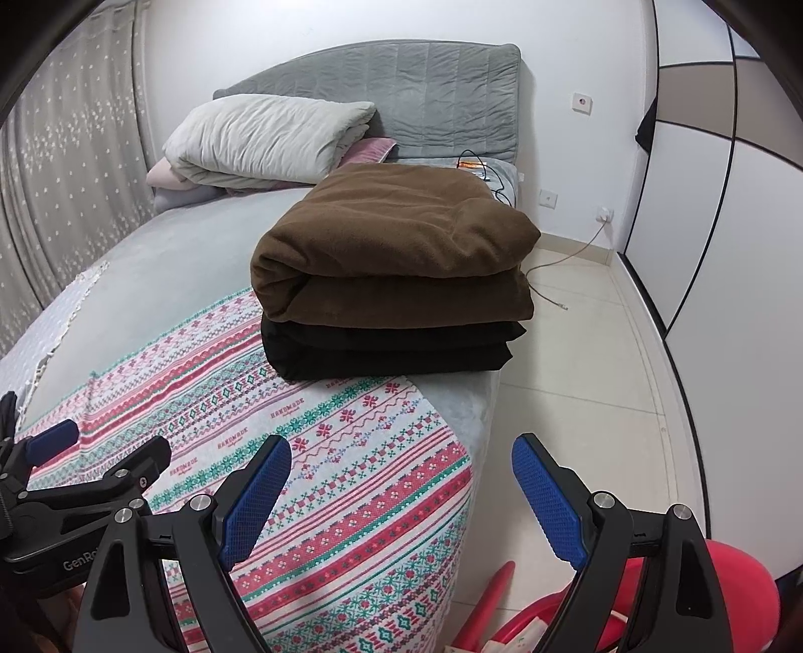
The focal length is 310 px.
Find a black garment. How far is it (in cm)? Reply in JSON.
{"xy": [296, 361], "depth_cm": 32.8}
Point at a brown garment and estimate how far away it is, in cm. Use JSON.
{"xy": [386, 245], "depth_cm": 24.4}
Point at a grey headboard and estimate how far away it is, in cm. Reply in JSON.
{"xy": [444, 98], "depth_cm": 96.0}
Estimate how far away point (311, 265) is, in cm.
25.5
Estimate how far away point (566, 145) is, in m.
1.06
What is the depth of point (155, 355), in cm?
37.7
